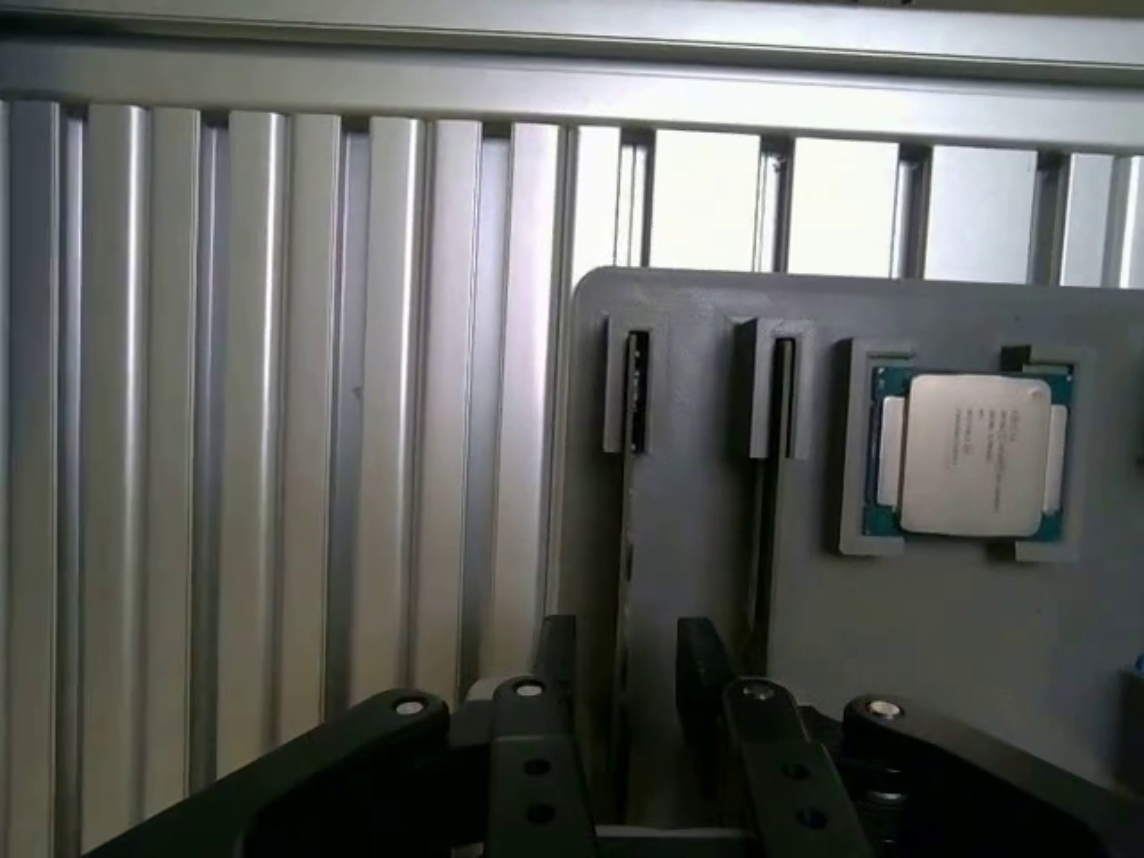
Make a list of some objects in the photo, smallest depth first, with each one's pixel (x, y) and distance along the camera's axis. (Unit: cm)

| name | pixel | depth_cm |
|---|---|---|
| silver CPU processor | [962, 454] | 18.1 |
| gray plastic tray | [742, 488] | 19.6 |

